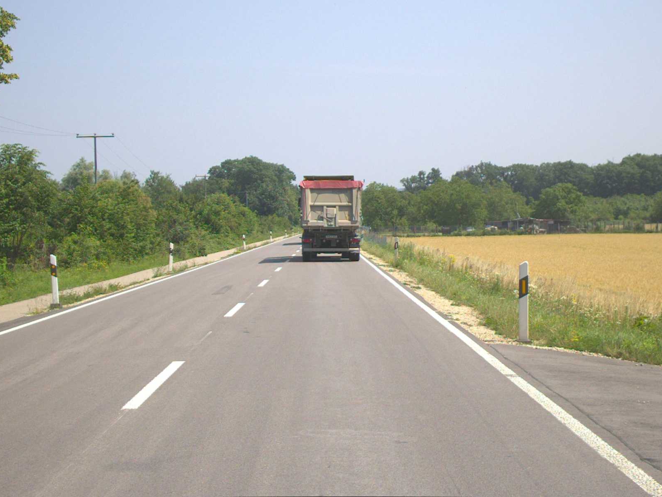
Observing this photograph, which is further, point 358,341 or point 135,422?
point 358,341

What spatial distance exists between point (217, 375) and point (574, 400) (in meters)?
3.83

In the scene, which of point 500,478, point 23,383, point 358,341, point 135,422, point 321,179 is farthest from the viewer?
point 321,179

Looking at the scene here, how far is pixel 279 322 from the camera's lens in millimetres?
21970

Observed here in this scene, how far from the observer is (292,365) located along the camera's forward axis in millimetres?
15179

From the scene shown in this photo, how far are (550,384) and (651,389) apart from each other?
3.09 feet

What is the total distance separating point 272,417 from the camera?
11241mm

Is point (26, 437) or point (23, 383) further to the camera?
point (23, 383)

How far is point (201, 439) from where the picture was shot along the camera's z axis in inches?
396

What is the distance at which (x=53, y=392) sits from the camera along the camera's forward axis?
13.1 metres

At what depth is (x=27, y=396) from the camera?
42.7ft

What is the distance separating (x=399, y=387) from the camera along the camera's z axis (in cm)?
1313

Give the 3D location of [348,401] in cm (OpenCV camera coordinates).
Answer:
(15, 130, 1206)

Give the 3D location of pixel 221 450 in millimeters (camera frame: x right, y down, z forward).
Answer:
(-733, 1340, 9493)

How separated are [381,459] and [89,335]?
11.6 m

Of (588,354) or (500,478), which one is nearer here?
(500,478)

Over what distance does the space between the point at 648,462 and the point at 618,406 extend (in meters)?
2.79

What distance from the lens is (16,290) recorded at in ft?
125

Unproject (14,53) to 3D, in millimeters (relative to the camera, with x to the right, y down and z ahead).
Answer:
(-8139, -4971, 36517)

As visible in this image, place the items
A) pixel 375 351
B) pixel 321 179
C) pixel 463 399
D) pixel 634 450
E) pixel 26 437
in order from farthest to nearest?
pixel 321 179
pixel 375 351
pixel 463 399
pixel 26 437
pixel 634 450

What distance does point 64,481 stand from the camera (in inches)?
328

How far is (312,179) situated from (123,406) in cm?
4698

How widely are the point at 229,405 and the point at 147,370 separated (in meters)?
3.17
